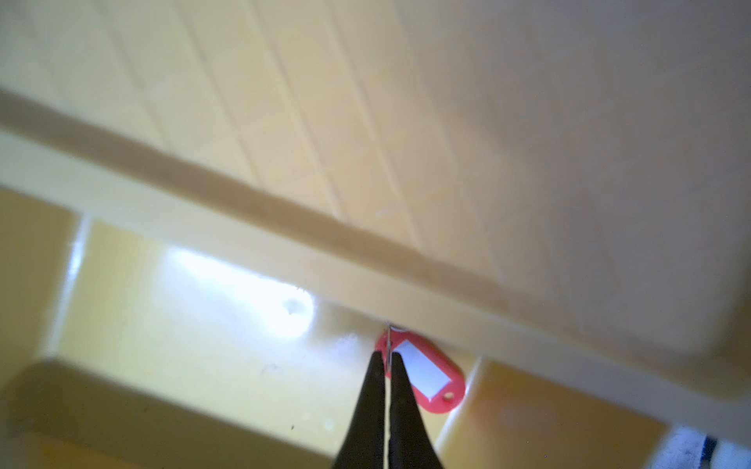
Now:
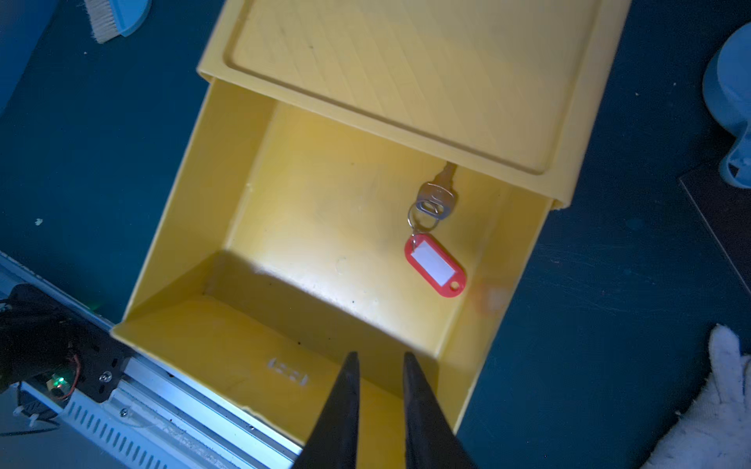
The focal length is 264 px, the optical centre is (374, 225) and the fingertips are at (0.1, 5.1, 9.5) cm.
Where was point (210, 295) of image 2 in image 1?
[30, 432]
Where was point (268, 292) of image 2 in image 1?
[145, 421]
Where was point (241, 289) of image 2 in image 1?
[90, 419]
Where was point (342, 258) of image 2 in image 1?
[270, 367]
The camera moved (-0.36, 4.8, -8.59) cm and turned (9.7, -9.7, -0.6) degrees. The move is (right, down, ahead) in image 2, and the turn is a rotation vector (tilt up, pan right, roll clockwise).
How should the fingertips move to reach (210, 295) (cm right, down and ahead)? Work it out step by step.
Same point in image 1: (30, 432)
Lens distortion: small
Corrected for the turn = (30, 432) rotated by (-9.7, 9.7, 0.6) degrees = (91, 461)
Disparity in y = 461 - 295 = 166 px
Pixels from centre = 461 - 225 = 236 px
Depth = (focal length · move down - pixels from centre · move ahead) / disparity = (264 · 4.8 - 236 · (-8.59)) / 166 = (1267.2 - (-2027.24)) / 166 = 3294.44 / 166 = 19.8 cm
Right of the camera ≈ -12.3 cm
Down from the camera ≈ 5.0 cm
From the fingertips = (right, down, depth) - fingertips = (-12.3, 5.0, 19.8) - (0.1, 5.1, 9.5) = (-12.4, -0.1, 10.3) cm
Between the fingers? no
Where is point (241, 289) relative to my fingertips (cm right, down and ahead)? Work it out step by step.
Same point in image 1: (90, 419)
Lens distortion: small
Corrected for the turn = (90, 419) rotated by (-9.7, 9.7, 0.6) degrees = (140, 455)
Disparity in y = 455 - 289 = 166 px
Pixels from centre = 455 - 225 = 230 px
Depth = (focal length · move down - pixels from centre · move ahead) / disparity = (264 · 4.8 - 230 · (-8.59)) / 166 = (1267.2 - (-1975.7)) / 166 = 3242.9 / 166 = 19.5 cm
Right of the camera ≈ -9.8 cm
Down from the camera ≈ 4.5 cm
From the fingertips = (right, down, depth) - fingertips = (-9.8, 4.5, 19.5) - (0.1, 5.1, 9.5) = (-9.9, -0.6, 10.0) cm
Between the fingers? no
